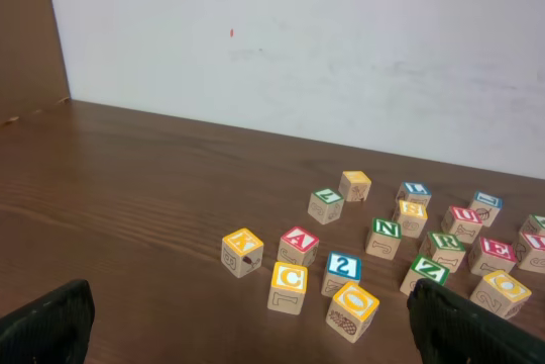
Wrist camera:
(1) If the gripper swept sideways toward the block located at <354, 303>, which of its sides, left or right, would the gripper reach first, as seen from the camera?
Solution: Left.
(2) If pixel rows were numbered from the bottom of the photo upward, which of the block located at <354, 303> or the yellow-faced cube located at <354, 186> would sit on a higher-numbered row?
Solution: The yellow-faced cube.
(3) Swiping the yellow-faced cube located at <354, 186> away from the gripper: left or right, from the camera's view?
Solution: Right.
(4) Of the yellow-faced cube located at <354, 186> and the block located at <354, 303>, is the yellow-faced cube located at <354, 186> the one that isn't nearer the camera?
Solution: Yes.
